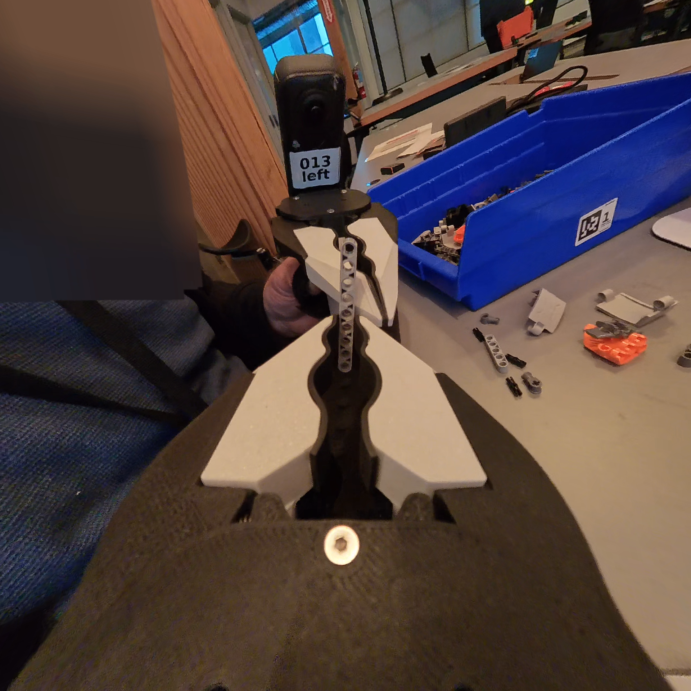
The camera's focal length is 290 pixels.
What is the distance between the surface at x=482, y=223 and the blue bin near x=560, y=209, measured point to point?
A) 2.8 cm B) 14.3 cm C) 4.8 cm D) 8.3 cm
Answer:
D)
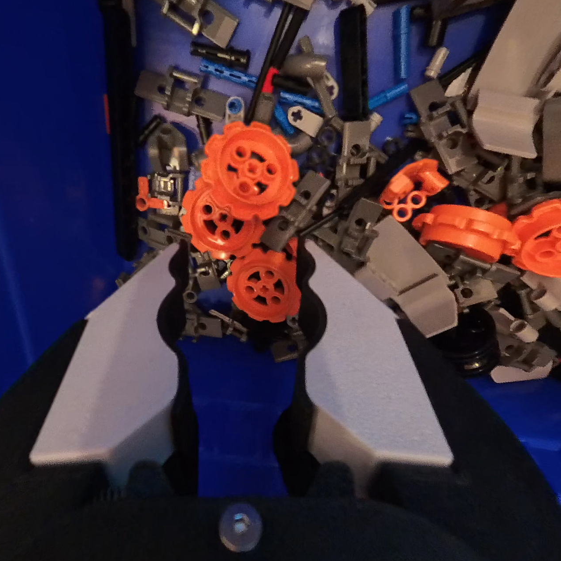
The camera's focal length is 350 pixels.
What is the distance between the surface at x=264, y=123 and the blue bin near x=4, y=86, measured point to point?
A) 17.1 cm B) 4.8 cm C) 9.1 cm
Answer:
C)
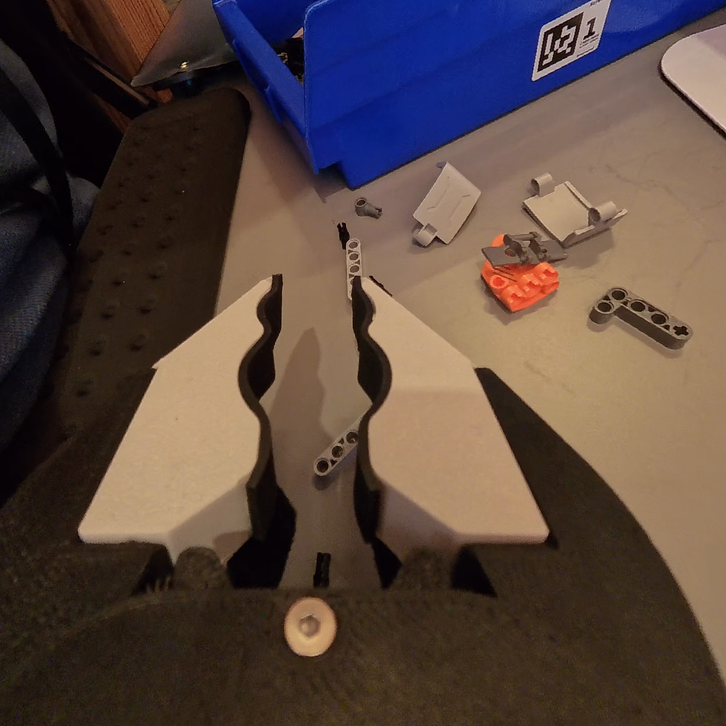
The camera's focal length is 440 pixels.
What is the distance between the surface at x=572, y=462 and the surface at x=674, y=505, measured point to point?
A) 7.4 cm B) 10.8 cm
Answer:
B)
